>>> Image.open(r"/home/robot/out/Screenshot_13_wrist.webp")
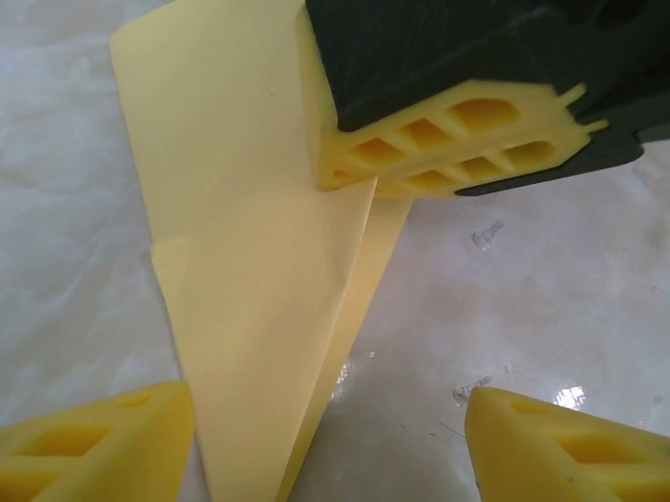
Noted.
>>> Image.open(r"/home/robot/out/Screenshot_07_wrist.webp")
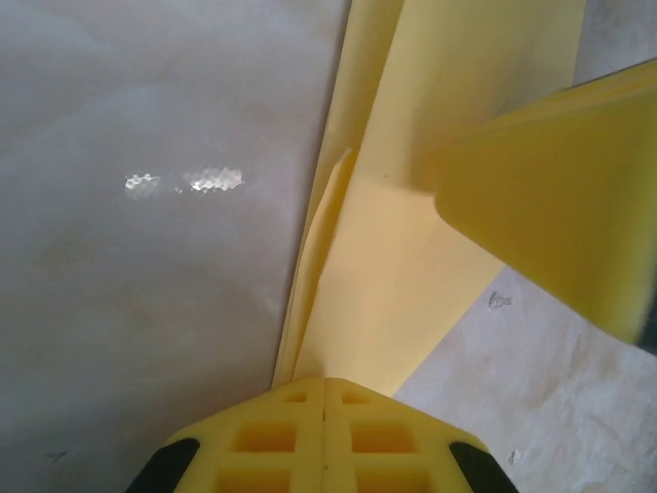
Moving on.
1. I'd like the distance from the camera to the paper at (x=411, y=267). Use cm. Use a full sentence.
The estimated depth of the paper at (x=411, y=267) from the camera is 10.2 centimeters.
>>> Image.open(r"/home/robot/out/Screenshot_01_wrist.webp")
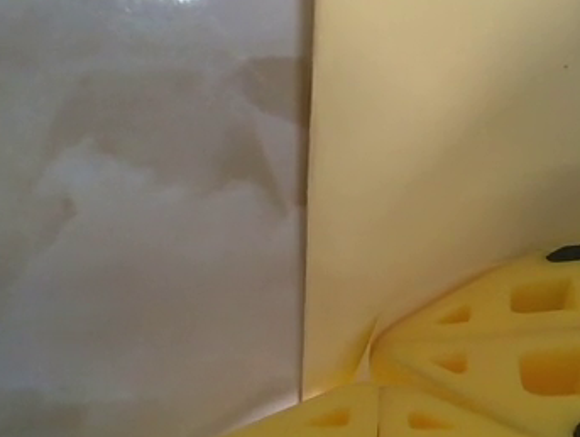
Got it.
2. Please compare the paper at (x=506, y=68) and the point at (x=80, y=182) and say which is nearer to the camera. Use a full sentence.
In the comparison between the paper at (x=506, y=68) and the point at (x=80, y=182), the closer to the camera is the point at (x=80, y=182).
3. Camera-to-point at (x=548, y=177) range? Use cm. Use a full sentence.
The estimated depth of the point at (x=548, y=177) from the camera is 11.3 centimeters.
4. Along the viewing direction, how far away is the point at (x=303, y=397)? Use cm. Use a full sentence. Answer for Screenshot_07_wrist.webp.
The camera is separated from the point at (x=303, y=397) by 8.0 centimeters.
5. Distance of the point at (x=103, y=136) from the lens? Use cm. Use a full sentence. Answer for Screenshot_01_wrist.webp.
As far as I can tell, the point at (x=103, y=136) is 7.4 centimeters from the camera.
